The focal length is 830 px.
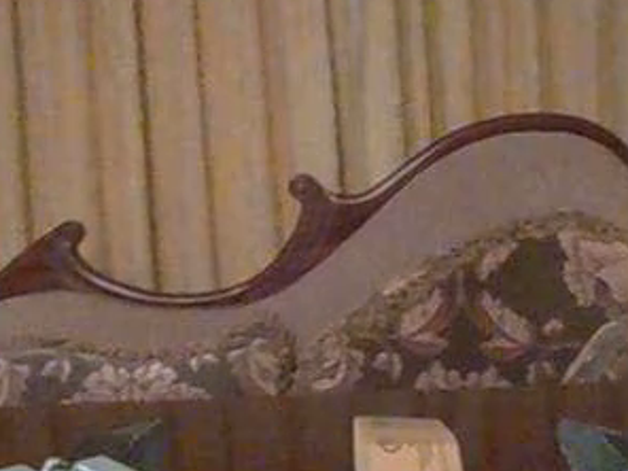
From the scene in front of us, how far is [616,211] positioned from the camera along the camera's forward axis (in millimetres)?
1825

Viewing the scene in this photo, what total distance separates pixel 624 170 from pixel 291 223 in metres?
0.968

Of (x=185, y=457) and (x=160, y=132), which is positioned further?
(x=160, y=132)

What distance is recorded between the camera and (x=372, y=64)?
93.25 inches

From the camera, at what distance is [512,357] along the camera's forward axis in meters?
1.584

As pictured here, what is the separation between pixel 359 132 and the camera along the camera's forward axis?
94.59 inches

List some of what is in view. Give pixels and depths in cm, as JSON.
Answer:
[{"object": "scrap", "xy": [412, 463], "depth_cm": 47.6}]

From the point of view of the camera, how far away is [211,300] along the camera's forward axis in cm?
193.0

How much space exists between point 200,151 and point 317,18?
0.509 m

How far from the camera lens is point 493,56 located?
7.787 ft

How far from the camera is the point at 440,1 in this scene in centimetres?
235.7

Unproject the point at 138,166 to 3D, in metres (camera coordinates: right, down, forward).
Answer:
(-0.511, -0.201, 2.438)

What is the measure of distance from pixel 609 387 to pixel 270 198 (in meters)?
1.790

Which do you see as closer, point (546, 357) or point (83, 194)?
point (546, 357)

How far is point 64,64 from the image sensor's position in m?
2.422

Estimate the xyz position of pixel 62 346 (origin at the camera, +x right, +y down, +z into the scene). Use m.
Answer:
(-0.525, 0.233, 1.736)

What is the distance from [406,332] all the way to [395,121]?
2.978 ft

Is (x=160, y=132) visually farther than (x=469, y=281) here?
Yes
